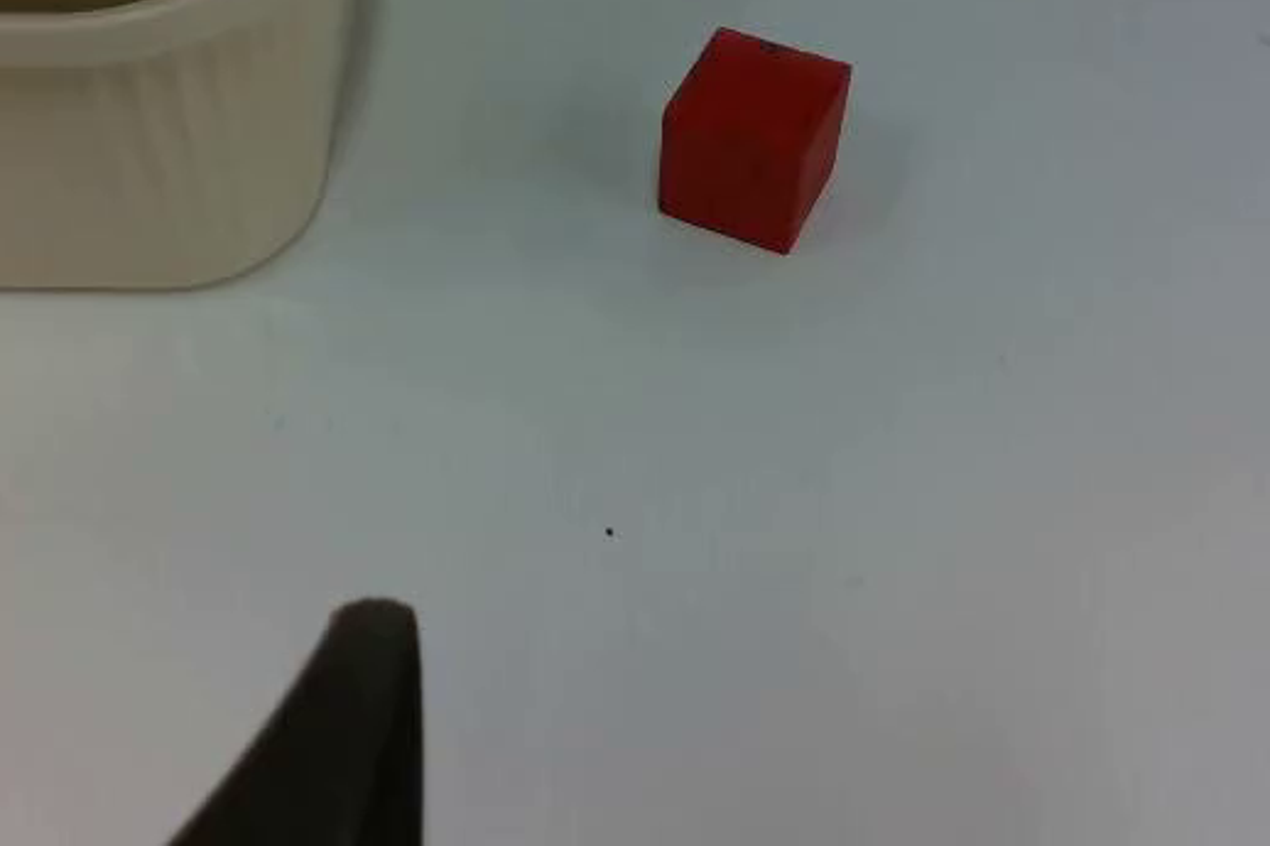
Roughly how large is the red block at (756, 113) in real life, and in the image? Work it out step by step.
Actual size ≈ 6.8 cm
Edges: (720, 234), (778, 44)
Size in the image = √((778 - 720)² + (234 - 44)²) = 199 px
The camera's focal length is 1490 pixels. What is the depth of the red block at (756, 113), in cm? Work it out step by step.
Depth = focal length · actual size / size in the image = 1490 · 6.8 / 199 = 50.9 cm
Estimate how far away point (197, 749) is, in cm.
41.1
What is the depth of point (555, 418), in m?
0.477
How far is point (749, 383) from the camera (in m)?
0.483
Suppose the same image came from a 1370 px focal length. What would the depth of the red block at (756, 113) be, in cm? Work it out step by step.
Depth = focal length · actual size / size in the image = 1370 · 6.8 / 199 = 46.8 cm
